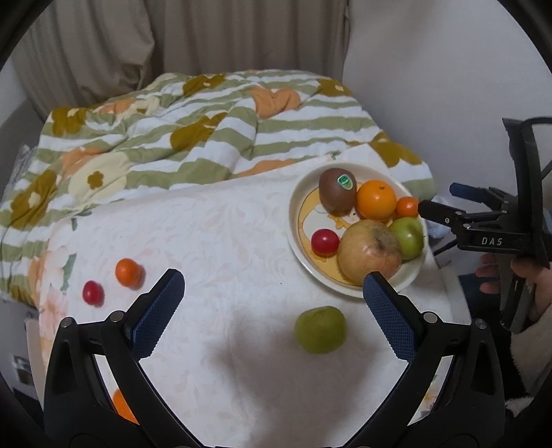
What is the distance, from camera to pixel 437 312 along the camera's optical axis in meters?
0.199

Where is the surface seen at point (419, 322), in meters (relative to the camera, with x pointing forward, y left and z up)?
(0.060, -0.056, -0.043)

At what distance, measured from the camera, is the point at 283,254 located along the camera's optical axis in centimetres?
25.4

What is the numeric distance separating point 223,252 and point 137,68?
3.972ft

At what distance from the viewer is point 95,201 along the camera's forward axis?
19.59 inches

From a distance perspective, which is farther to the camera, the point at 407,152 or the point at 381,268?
the point at 407,152

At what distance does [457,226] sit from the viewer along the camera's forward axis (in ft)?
0.415

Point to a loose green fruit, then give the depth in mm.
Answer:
(319, 329), 164 mm

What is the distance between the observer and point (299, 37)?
38.44 inches

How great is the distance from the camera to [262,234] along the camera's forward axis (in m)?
0.267

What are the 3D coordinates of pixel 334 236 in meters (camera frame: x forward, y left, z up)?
(0.232, -0.066, -0.029)

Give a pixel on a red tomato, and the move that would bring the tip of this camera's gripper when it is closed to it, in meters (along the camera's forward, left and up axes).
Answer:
(324, 242), offset (0.099, -0.055, 0.000)

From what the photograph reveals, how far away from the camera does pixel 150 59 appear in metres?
0.788

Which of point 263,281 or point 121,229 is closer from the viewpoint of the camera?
point 263,281

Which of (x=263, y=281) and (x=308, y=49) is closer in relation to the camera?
(x=263, y=281)

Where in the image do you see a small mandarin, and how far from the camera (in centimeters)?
[127,273], 19.8 centimeters

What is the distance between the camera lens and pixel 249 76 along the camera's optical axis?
0.929 metres

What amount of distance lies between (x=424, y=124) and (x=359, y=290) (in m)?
0.793

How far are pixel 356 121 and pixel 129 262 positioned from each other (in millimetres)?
812

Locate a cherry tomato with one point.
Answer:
(91, 292)

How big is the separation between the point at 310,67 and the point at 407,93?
2.451 ft

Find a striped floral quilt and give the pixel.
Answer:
(207,138)
